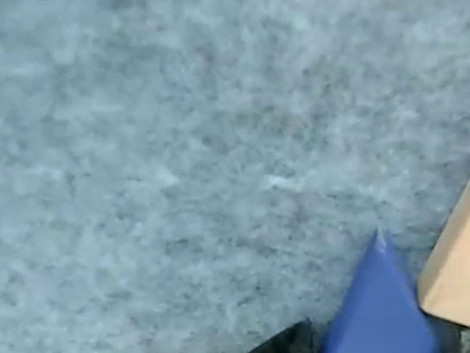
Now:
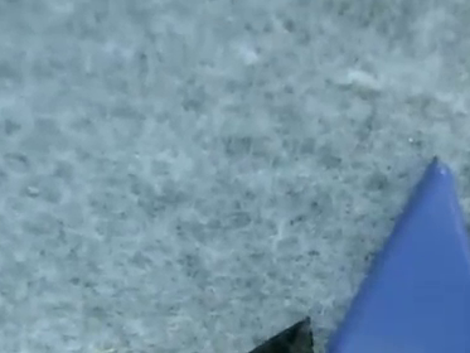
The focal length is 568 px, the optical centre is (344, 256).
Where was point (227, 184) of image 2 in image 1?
[172, 278]
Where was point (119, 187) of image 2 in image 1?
[71, 287]
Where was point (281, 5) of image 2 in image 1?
[195, 123]
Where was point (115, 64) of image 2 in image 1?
[46, 185]
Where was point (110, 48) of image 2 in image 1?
[39, 171]
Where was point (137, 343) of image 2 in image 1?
out of view
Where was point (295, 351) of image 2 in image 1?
on the gripper
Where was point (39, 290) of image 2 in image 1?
out of view
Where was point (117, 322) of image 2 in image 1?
out of view
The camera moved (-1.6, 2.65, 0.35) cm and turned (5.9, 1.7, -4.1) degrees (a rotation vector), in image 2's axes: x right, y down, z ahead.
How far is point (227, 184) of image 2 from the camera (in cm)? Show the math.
In image 1: (172, 278)
Lens distortion: small
With the camera's turn undone = (172, 278) rotated by (-5.9, -1.7, 4.1) degrees = (149, 324)
Parallax in y = 324 - 184 = 140 px
Pixels from centre = 324 - 256 = 68 px
Depth = (focal length * move down - pixels from centre * move ahead) / parallax = (568 * 2.65 - 68 * 0.35) / 140 = (1505.2 - 23.8) / 140 = 1481.4 / 140 = 10.6 cm
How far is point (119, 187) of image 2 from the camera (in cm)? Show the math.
In image 1: (71, 287)
Lens distortion: small
With the camera's turn undone = (71, 287) rotated by (-5.9, -1.7, 4.1) degrees = (44, 326)
Parallax in y = 326 - 187 = 139 px
Pixels from centre = 326 - 256 = 70 px
Depth = (focal length * move down - pixels from centre * move ahead) / parallax = (568 * 2.65 - 70 * 0.35) / 139 = (1505.2 - 24.5) / 139 = 1480.7 / 139 = 10.7 cm
